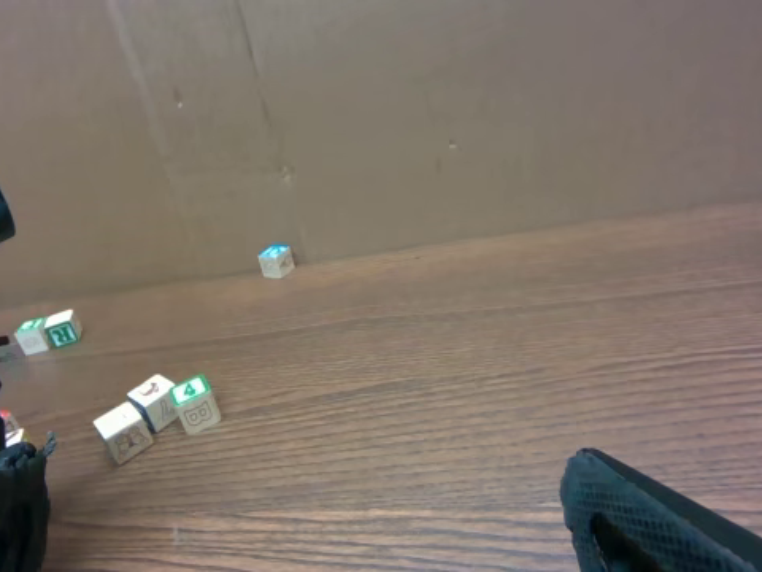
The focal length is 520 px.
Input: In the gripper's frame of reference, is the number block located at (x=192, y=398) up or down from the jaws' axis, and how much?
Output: down by 6.8 inches
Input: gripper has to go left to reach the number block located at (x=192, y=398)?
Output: yes
